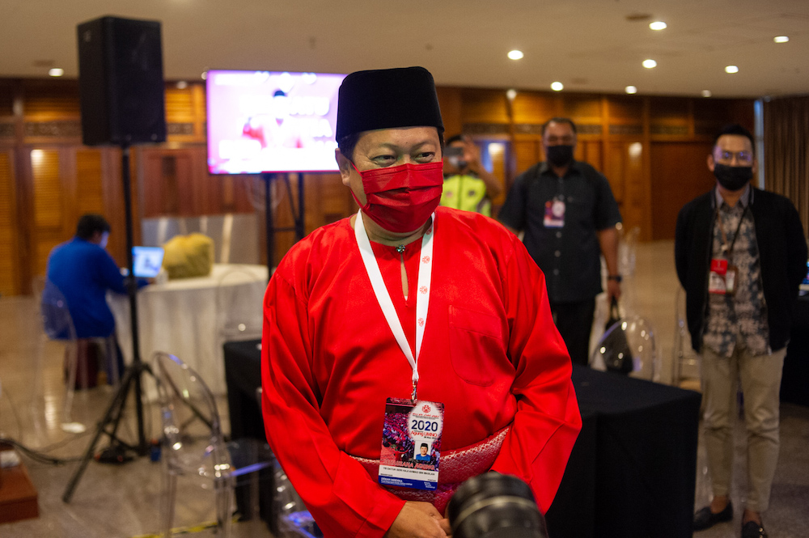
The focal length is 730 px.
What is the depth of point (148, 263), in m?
5.30
